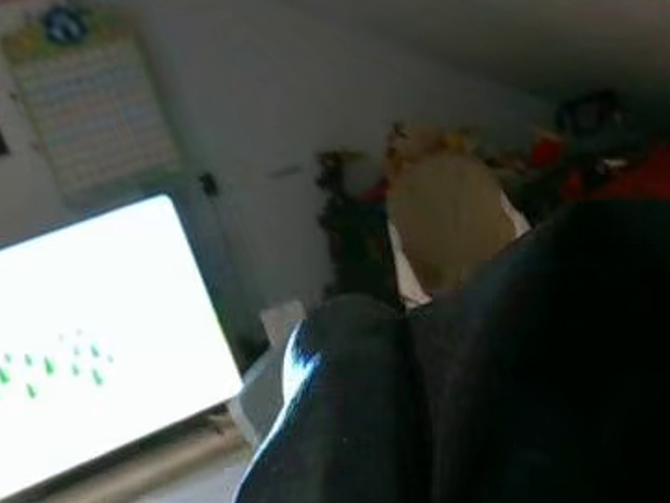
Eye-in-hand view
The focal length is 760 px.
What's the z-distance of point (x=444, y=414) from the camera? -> 6.9 centimetres
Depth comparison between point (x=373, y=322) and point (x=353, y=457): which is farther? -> point (x=373, y=322)
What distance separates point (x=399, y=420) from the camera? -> 6.7 centimetres
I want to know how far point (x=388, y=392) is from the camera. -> 7.0 centimetres
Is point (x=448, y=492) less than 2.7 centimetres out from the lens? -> no
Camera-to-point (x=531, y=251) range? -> 8.0 centimetres
